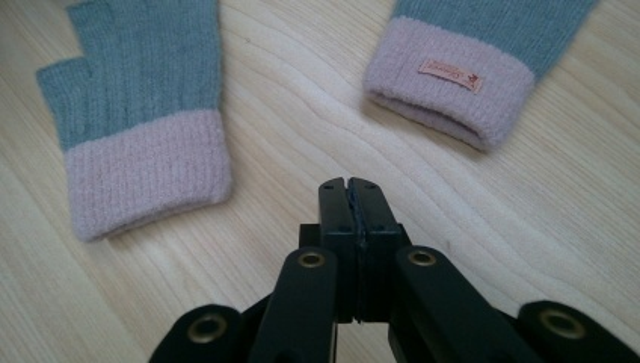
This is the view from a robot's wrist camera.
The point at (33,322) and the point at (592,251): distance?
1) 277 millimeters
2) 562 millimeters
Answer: 1
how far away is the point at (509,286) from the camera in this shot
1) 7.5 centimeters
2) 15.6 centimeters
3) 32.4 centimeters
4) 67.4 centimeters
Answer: 2
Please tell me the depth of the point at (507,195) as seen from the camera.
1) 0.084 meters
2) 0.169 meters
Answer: 2
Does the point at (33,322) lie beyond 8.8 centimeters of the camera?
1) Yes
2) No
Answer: 1
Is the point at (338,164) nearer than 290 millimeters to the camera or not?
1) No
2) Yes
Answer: 2
